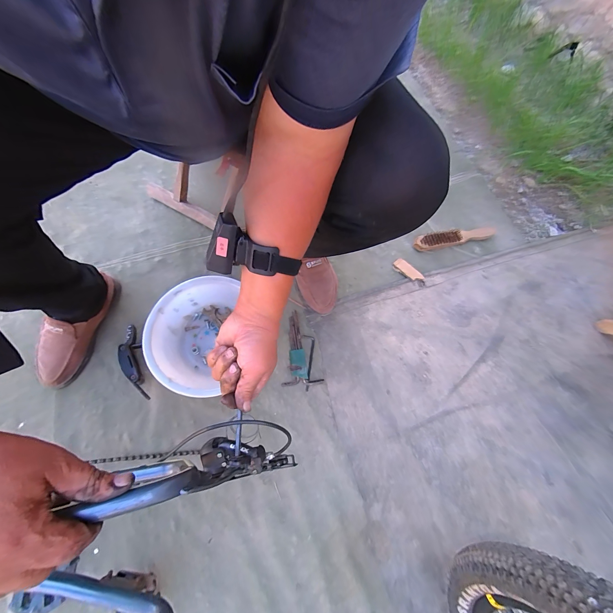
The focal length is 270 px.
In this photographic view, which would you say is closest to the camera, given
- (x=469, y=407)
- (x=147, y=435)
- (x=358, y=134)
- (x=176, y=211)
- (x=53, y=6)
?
(x=53, y=6)

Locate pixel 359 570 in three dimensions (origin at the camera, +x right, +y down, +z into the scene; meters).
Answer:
(0.098, 0.490, 0.504)

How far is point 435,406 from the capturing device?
61.7cm

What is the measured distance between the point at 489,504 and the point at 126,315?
87.1cm

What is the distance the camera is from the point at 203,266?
0.701 m

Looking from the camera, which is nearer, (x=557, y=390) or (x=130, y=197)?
(x=557, y=390)

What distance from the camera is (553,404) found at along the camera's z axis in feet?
2.035

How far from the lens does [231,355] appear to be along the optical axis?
34.5 centimetres

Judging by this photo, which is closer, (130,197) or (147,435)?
(147,435)

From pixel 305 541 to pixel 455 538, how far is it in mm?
291

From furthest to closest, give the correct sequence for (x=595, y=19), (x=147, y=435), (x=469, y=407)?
(x=595, y=19) > (x=469, y=407) > (x=147, y=435)

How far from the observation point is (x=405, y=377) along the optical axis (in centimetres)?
64.1

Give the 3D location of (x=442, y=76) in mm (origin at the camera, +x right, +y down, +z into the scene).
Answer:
(553, -937, 1106)

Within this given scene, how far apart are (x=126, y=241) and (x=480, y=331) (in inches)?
36.45

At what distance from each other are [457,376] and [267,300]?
535 mm

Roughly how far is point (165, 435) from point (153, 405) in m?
0.068

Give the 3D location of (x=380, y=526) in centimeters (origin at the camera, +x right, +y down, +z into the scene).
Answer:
(14.5, 43.1, 53.0)

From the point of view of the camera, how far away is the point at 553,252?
799 mm

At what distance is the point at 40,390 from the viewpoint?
0.568 m

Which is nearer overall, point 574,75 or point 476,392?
point 476,392

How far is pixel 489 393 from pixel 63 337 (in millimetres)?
932

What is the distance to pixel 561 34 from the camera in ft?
3.748

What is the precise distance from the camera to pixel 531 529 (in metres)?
0.533
